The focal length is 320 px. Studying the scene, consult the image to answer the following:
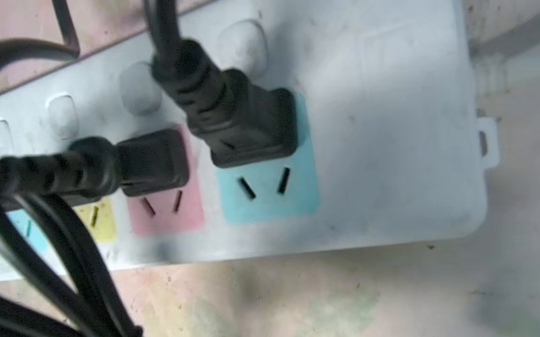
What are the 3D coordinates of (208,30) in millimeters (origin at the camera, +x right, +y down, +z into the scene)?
(-19, -40, 107)

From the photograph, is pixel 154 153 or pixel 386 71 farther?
pixel 154 153

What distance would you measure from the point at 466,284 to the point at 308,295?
0.193 ft

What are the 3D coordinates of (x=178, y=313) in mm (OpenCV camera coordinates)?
(-44, 67, 157)

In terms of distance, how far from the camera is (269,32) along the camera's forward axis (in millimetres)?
97

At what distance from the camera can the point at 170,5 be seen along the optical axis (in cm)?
5.8

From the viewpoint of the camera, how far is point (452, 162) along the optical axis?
76 mm

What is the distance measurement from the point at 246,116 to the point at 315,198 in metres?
0.031

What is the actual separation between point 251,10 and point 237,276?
0.325 feet

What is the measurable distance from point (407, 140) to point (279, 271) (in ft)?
0.253

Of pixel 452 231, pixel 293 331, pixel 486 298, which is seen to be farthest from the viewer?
pixel 293 331

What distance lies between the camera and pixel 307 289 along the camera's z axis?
12.7 cm

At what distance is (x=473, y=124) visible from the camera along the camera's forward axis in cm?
7.5

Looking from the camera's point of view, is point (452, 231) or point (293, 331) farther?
point (293, 331)

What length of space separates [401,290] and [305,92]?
7.5 centimetres

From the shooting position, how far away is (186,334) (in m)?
0.156

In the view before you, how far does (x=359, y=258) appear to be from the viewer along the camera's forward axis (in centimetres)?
11.6

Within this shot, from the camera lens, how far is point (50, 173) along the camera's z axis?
8.7cm

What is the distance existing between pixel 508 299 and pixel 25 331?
0.142 m

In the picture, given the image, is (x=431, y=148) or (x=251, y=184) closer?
(x=431, y=148)

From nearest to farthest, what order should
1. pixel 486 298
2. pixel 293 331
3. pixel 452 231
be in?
pixel 452 231, pixel 486 298, pixel 293 331

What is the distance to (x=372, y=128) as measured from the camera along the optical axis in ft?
0.277

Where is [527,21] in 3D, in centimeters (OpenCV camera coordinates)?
(7.9, -4.2, 9.3)
